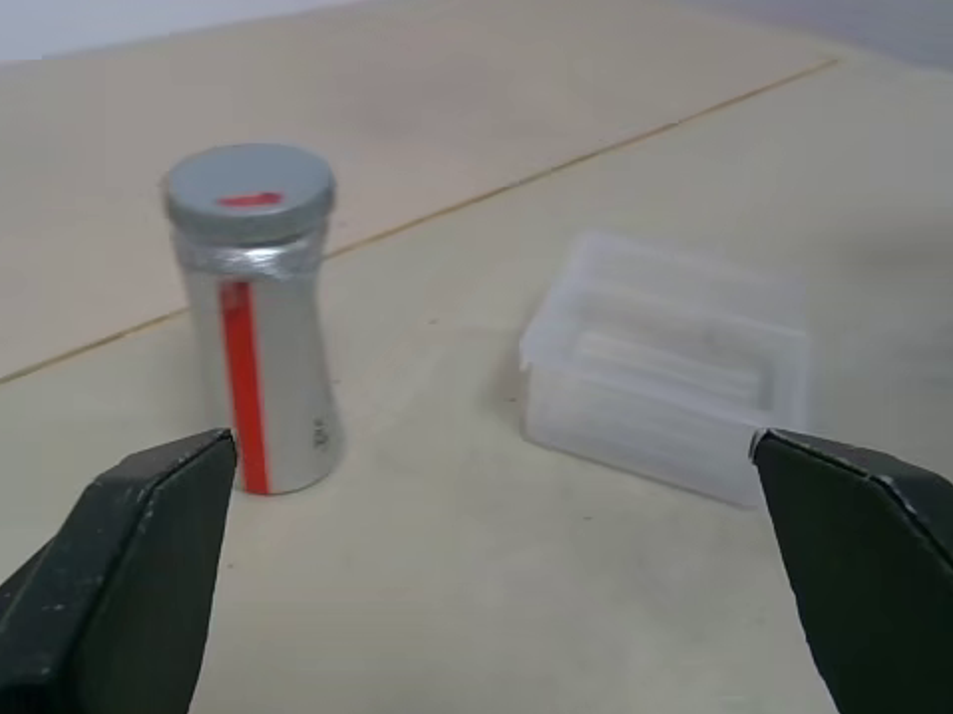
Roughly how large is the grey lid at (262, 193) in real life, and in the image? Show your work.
True size ≈ 4.8 cm
Opposite edges: (166, 193), (333, 193)
Size in the image = 333 - 166 = 167 px
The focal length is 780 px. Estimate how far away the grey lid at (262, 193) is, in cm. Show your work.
Depth = focal length × true size / size in the image = 780 × 4.8 / 167 = 22.4 cm
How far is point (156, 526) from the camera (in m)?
0.073
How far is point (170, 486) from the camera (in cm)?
7.7
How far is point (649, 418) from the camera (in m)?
0.275
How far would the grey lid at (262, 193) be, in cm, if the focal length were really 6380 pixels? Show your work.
Depth = focal length × true size / size in the image = 6380 × 4.8 / 167 = 183.4 cm
